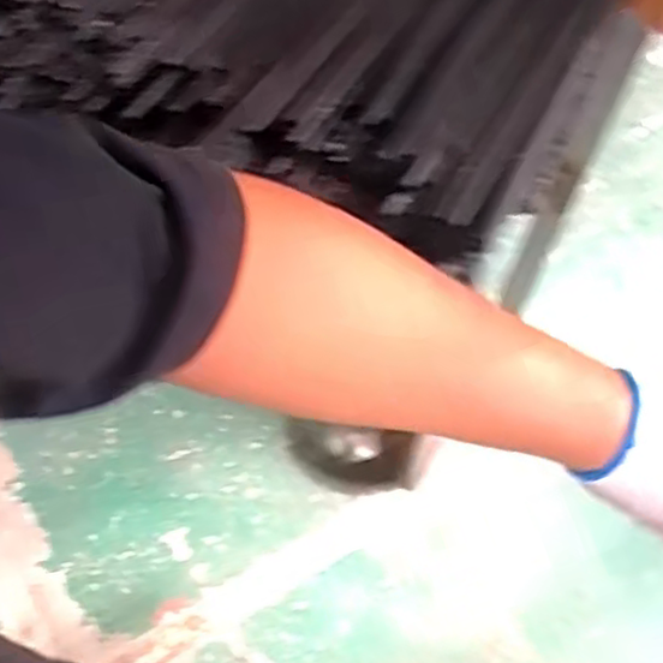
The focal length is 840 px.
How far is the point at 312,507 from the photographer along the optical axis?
1.62 m

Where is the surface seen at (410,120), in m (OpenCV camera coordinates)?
(0.058, -0.160, 0.641)

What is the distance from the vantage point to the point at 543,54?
71.7 cm

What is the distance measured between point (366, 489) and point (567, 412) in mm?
1311

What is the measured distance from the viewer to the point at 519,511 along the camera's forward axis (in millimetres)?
1607

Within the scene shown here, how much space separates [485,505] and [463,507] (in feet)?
0.14

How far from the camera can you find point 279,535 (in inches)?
62.29

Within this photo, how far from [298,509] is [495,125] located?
110.5 cm

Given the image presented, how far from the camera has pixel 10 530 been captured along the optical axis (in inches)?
60.54

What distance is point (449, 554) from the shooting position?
1.58m

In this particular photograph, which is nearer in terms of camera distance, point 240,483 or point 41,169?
point 41,169

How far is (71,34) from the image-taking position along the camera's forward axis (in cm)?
68.8

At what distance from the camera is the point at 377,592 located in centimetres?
153.8

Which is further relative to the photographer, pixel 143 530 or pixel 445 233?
pixel 143 530

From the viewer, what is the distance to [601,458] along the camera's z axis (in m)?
0.38

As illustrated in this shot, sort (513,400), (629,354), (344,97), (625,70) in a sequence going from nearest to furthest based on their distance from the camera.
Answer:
1. (513,400)
2. (344,97)
3. (625,70)
4. (629,354)

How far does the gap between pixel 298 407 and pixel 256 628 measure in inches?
47.75

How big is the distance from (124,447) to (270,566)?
0.39 meters

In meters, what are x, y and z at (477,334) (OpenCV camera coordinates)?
(0.061, 0.001, 0.366)

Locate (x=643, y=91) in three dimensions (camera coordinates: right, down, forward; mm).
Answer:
(887, -690, 2493)

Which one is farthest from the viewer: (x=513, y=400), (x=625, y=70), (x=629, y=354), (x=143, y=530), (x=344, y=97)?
(x=629, y=354)

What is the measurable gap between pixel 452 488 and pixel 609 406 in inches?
50.82

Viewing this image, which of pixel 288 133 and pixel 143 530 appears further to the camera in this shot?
pixel 143 530
